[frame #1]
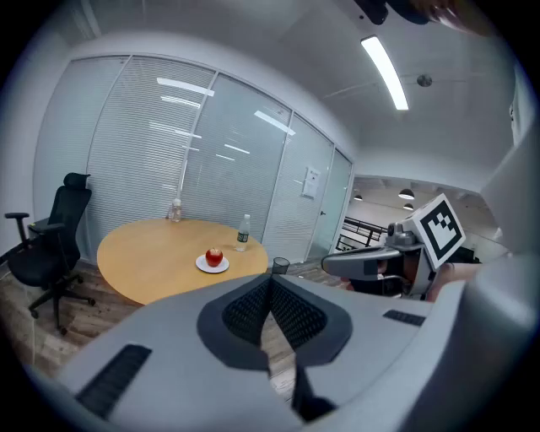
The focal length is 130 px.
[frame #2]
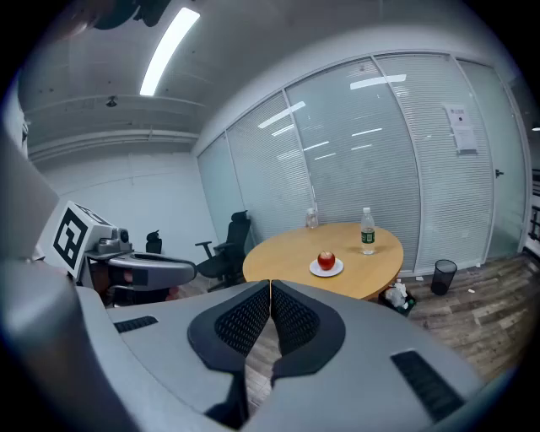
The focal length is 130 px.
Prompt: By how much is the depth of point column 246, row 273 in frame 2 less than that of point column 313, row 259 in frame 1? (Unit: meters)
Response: 1.90 meters

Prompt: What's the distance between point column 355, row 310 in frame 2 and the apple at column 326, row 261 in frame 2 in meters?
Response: 0.48 meters

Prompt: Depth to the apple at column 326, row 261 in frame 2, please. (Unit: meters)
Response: 0.49 meters

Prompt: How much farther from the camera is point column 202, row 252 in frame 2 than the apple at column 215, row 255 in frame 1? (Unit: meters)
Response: 1.84 meters

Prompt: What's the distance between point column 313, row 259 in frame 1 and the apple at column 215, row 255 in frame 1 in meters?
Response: 2.45 meters

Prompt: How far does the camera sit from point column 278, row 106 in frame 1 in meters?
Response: 1.37 meters

